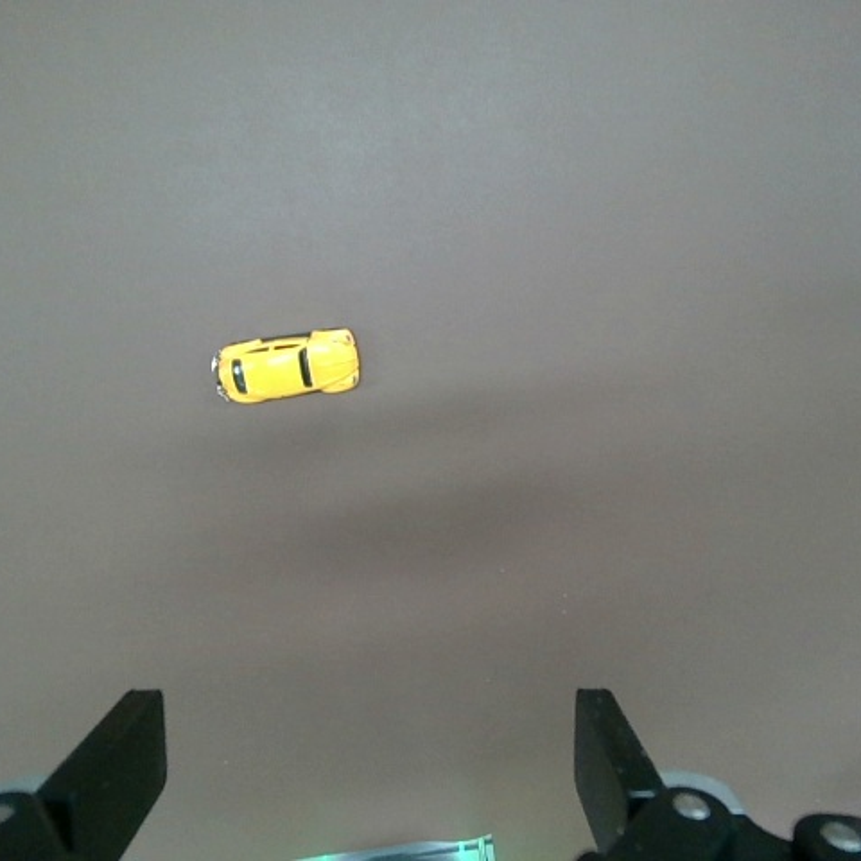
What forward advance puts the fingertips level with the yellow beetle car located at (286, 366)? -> 35.8 centimetres
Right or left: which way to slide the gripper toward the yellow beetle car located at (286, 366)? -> Left
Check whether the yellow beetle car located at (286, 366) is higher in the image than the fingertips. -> Yes
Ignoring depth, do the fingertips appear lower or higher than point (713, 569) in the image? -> Lower
